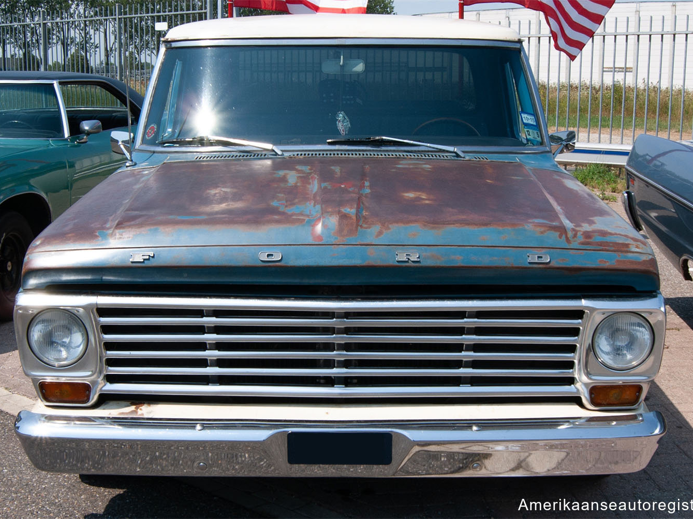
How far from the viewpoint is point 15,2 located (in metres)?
23.4

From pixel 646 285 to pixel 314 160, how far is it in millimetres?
1482

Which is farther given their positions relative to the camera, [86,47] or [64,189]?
[86,47]

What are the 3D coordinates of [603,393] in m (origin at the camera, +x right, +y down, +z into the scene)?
(0.85, 0.44, 2.51)

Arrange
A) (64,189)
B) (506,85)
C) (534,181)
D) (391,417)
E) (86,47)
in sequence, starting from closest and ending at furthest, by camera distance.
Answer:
1. (391,417)
2. (534,181)
3. (506,85)
4. (64,189)
5. (86,47)

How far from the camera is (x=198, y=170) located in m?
3.26

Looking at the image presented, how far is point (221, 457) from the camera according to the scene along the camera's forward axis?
241 cm

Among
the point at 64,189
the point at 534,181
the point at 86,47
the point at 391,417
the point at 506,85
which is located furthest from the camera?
the point at 86,47

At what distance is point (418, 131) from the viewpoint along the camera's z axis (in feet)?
12.1

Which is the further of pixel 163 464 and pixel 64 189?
pixel 64 189

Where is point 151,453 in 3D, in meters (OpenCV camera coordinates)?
(-0.62, 0.62, 2.42)

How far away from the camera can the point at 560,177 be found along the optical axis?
3.31 m

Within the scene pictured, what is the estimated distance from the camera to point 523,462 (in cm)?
244

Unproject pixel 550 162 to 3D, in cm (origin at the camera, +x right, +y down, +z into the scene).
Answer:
(95, -45, 354)

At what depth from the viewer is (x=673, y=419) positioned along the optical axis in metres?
3.85

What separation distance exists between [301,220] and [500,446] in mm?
987

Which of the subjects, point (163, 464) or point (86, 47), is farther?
point (86, 47)

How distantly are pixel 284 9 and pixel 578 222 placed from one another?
559 centimetres

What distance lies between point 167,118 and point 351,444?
2040mm

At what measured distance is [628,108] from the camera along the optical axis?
16868 mm

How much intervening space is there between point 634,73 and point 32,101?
7903mm

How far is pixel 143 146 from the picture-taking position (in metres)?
3.68

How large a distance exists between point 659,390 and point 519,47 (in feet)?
6.66
